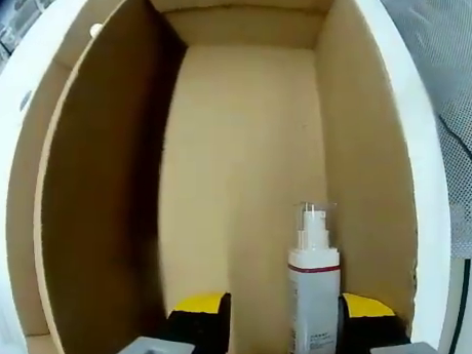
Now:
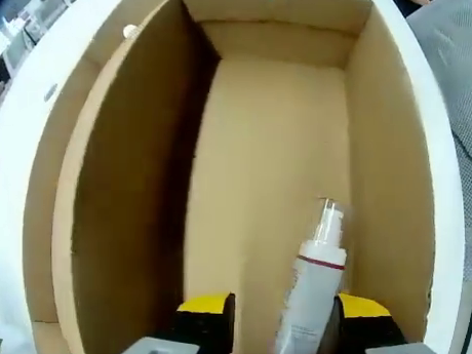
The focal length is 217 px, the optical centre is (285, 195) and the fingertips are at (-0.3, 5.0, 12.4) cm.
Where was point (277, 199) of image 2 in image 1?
[252, 190]
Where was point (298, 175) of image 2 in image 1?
[271, 163]
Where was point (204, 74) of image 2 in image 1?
[171, 64]
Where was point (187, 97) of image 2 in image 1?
[153, 89]
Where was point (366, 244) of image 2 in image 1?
[345, 231]
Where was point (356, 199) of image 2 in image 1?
[332, 186]
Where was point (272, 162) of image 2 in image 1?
[243, 150]
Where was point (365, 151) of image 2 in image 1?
[339, 132]
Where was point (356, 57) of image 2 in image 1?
[326, 37]
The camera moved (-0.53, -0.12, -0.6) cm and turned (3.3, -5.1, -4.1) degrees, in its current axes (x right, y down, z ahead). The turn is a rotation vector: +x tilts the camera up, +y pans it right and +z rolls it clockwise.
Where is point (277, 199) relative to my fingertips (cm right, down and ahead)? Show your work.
In image 1: (252, 190)
Lens distortion: small
Without the rotation = (252, 190) rotated by (-3.3, 5.1, 4.1) degrees = (272, 201)
Shift in x = 272 - 277 = -5 px, too small to triangulate
Depth ≈ 15.7 cm
Right of the camera = (x - centre x) · depth / focal length = (277 - 285) · 15.7 / 217 = -0.6 cm
Down from the camera = (y - centre y) · depth / focal length = (199 - 195) · 15.7 / 217 = 0.3 cm
From the fingertips = (right, down, depth) - fingertips = (-0.6, 0.3, 15.7) - (-0.3, 5.0, 12.4) = (-0.3, -4.7, 3.3) cm
Between the fingers? no
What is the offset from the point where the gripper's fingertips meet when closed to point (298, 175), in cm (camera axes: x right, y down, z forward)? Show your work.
In image 1: (271, 163)
Lens distortion: small
Without the rotation = (271, 163) rotated by (-3.3, 5.1, 4.1) degrees = (292, 175)
Shift in x = 292 - 298 = -6 px, too small to triangulate
Depth ≈ 16.1 cm
Right of the camera = (x - centre x) · depth / focal length = (298 - 285) · 16.1 / 217 = 1.0 cm
Down from the camera = (y - centre y) · depth / focal length = (175 - 195) · 16.1 / 217 = -1.5 cm
From the fingertips = (right, down, depth) - fingertips = (1.0, -1.5, 16.1) - (-0.3, 5.0, 12.4) = (1.3, -6.5, 3.7) cm
Between the fingers? no
